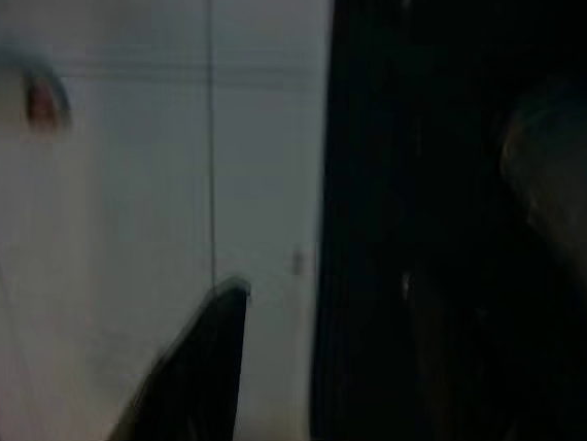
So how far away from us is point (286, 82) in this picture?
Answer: approximately 40.7 cm
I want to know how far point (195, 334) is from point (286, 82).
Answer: approximately 36.3 cm
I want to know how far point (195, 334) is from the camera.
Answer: approximately 7.9 cm
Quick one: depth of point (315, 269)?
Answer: approximately 44.3 cm
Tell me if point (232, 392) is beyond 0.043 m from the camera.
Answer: yes
